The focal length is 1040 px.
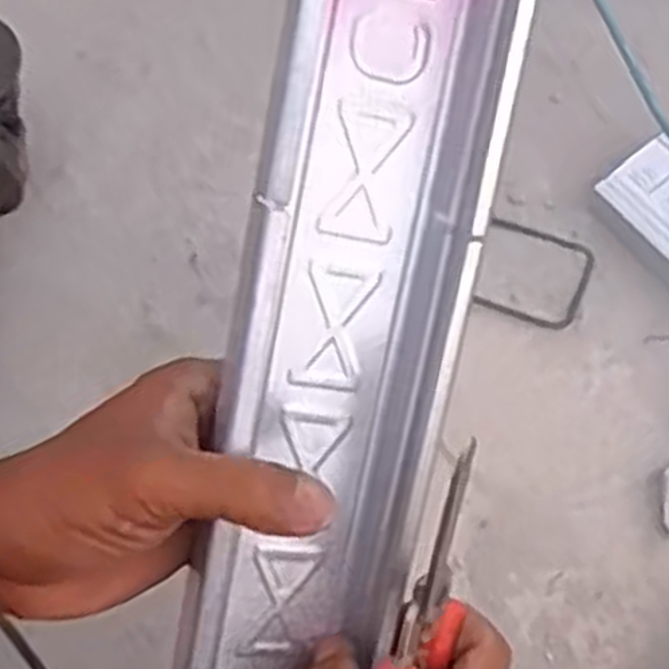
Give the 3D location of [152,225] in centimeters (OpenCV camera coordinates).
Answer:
(-12.2, -7.5, 76.0)

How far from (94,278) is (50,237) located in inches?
1.81

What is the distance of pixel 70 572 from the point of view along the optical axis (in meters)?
0.350

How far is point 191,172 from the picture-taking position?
77.3cm

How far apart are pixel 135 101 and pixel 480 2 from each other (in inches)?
19.11

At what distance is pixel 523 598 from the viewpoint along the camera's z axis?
0.596m

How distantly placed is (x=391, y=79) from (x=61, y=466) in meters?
0.169

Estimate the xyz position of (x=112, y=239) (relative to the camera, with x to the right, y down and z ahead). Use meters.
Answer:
(-0.148, -0.064, 0.758)

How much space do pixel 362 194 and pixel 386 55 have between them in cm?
4.8

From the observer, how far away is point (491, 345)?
2.182 ft

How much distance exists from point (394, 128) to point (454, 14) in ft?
0.144

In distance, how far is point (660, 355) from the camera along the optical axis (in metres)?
0.651

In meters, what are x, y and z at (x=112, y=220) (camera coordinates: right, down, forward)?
(-0.150, -0.078, 0.767)

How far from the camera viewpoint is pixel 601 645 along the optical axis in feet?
1.903

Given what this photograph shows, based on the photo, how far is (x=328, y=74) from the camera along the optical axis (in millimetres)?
363

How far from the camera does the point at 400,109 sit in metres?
0.369

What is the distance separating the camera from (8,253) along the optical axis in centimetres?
75.4
